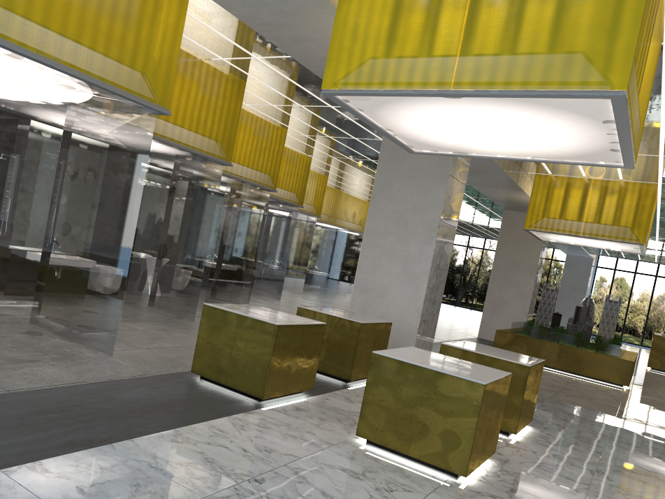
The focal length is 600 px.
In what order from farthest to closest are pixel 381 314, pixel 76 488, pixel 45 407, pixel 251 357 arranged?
pixel 381 314, pixel 251 357, pixel 45 407, pixel 76 488

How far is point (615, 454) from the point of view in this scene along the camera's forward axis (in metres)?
10.5

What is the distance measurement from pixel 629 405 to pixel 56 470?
49.3 feet

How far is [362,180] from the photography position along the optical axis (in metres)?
29.1

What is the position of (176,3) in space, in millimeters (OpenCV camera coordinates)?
(-2285, -3690, 8661)

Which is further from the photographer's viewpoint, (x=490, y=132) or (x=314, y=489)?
(x=490, y=132)

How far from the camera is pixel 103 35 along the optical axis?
750 cm

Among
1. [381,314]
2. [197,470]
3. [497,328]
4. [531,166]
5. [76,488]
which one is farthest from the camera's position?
[497,328]

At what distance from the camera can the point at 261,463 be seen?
6036 millimetres

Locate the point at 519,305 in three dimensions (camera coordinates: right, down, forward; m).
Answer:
(7.21, 2.23, 26.25)

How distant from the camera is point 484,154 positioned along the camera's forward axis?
9860 mm

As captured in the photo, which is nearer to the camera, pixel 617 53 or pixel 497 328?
pixel 617 53

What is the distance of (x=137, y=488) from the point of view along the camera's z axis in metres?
4.69

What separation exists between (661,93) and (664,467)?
241 inches

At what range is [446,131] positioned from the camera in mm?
8722

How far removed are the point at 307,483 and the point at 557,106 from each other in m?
4.61

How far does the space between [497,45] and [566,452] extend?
20.3 feet

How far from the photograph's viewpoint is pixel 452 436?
7.09 m

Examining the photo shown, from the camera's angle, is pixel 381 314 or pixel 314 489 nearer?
pixel 314 489

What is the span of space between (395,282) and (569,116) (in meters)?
7.13

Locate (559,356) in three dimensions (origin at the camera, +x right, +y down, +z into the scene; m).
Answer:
(6.68, 3.27, 20.27)

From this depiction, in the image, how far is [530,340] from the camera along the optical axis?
20633mm

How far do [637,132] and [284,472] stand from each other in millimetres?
6033
